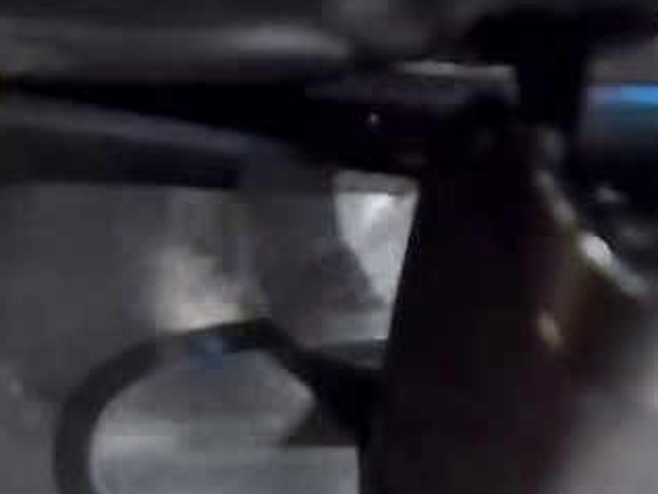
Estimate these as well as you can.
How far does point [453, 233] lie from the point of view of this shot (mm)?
64 millimetres.

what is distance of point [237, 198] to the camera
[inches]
Looks like 3.8 inches.

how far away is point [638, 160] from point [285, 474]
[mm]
About 93 millimetres, straight-line.

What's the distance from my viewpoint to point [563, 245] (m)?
0.050 metres from the camera.

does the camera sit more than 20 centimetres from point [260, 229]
no

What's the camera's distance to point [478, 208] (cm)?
6.0 centimetres from the camera.

